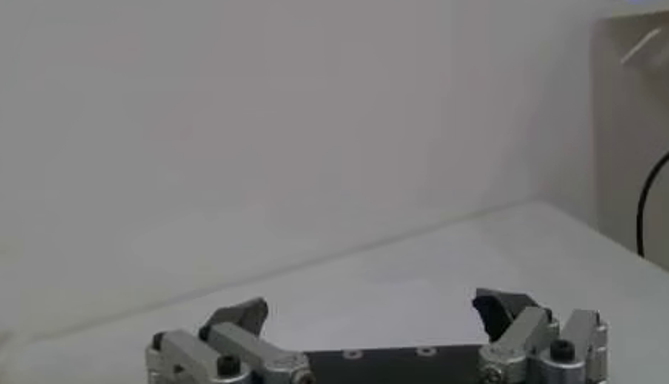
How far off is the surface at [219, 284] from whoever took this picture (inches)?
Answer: 26.4
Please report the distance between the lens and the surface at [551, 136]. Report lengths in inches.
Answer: 25.9
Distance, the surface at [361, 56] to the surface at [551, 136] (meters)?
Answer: 0.271
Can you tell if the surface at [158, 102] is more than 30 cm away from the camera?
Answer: yep
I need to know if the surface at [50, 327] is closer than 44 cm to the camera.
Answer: nope
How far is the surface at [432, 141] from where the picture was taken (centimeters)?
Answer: 64.3
